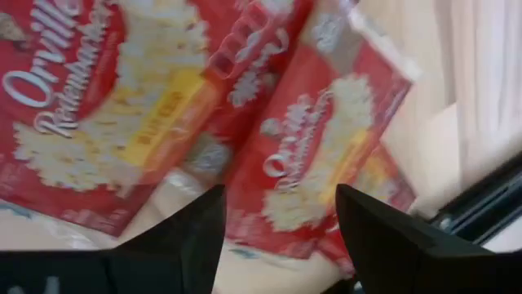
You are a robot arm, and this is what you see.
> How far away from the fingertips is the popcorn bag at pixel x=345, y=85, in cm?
Roughly 9.3 centimetres.
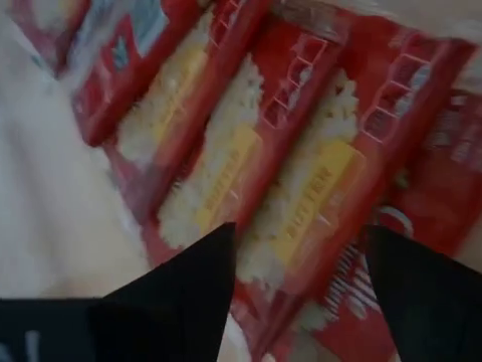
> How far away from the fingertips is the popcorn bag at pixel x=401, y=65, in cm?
Roughly 8.7 centimetres.
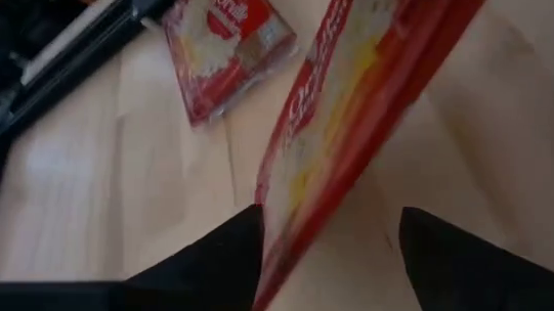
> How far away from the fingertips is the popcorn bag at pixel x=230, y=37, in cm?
Roughly 20.5 centimetres.
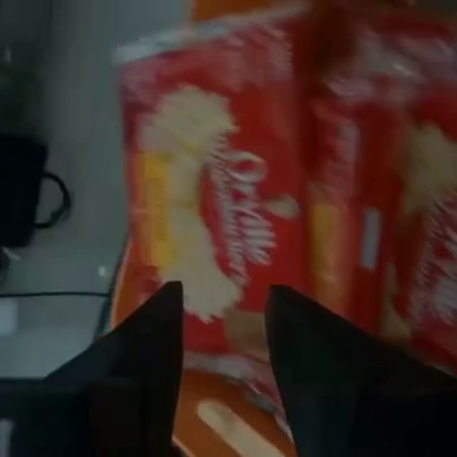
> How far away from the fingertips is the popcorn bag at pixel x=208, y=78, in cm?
Roughly 13.6 centimetres.
